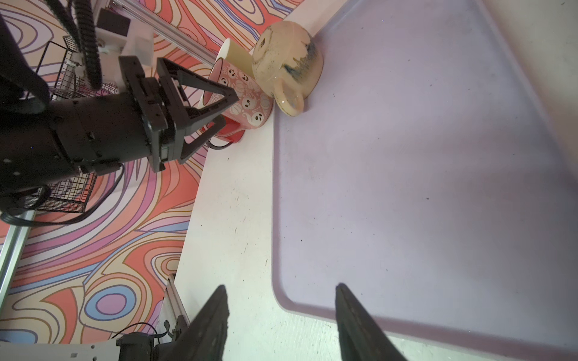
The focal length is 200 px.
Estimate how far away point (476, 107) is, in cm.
15.6
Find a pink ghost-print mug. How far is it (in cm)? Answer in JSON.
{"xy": [250, 112], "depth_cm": 39.5}
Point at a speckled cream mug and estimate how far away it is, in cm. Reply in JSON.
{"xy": [287, 58], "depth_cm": 27.6}
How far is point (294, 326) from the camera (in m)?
0.24
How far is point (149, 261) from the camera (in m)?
0.67
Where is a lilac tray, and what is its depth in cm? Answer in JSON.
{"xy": [426, 186], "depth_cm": 17.0}
